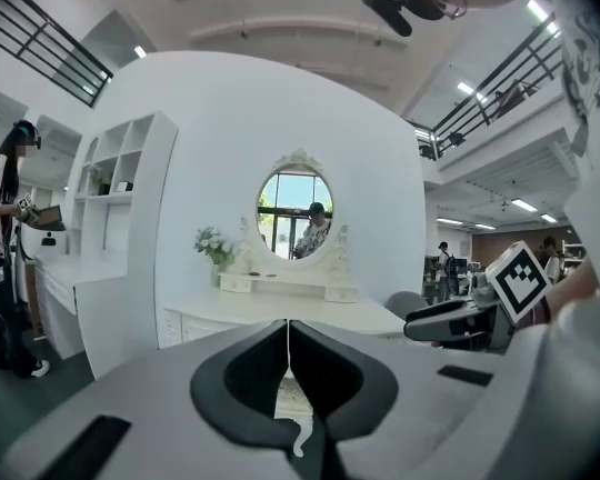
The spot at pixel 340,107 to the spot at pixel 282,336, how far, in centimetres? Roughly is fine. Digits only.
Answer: 143
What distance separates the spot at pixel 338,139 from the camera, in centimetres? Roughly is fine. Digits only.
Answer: 101
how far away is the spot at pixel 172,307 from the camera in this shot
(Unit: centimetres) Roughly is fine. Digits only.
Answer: 53
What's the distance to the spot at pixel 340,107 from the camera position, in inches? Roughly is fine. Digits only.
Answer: 41
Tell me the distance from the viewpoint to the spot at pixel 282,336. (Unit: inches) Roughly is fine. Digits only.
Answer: 4
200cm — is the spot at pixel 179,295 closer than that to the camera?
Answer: Yes.
